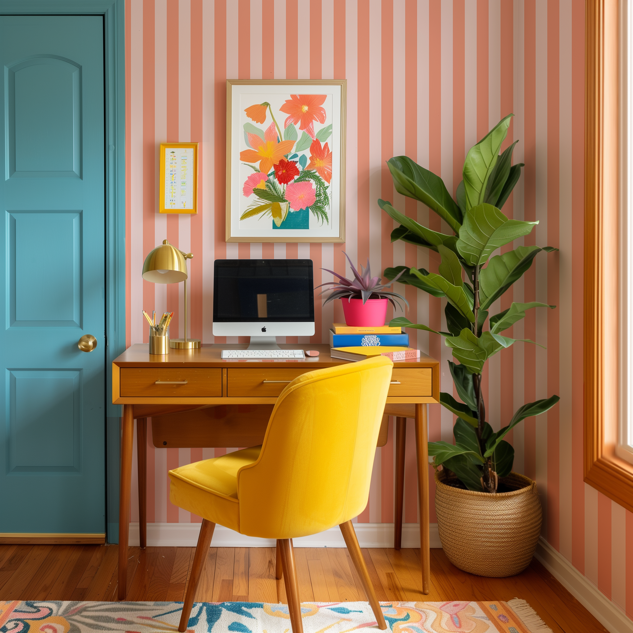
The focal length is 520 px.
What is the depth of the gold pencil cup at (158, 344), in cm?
195.0
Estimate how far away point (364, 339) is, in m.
1.945
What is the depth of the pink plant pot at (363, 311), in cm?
204.7
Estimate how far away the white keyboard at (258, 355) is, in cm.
190.4
